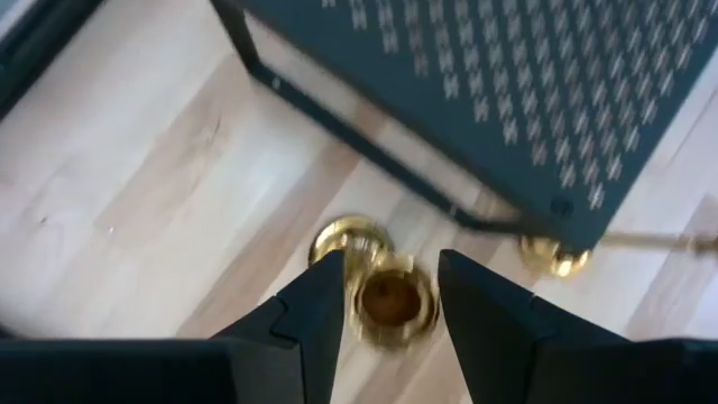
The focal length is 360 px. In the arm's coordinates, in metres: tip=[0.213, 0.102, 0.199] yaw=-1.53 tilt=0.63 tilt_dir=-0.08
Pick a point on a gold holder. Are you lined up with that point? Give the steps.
Gold holder: at (389, 286)
Going straight down, the gripper lands at: (385, 275)
Offset right in the picture: about 0.002 m
Offset up in the picture: about -0.004 m
Picture right, in the arm's axes = (cos(yaw), sin(yaw)) = (cos(-1.53), sin(-1.53)) = (0.041, -0.999)
Picture up, in the arm's axes = (-sin(yaw), cos(yaw)) = (0.999, 0.041)
Move = offset right * picture right + offset up * picture up = 0.002 * (0.041, -0.999) + (-0.004) * (0.999, 0.041) = (-0.004, -0.002) m
New position = tip + move = (0.213, 0.102) + (-0.004, -0.002) = (0.209, 0.100) m
Distance to move = sqrt((-0.004)^2 + (-0.002)^2) = 0.004 m
Lined up (within 0.02 m)? 0.004 < 0.02, so yes
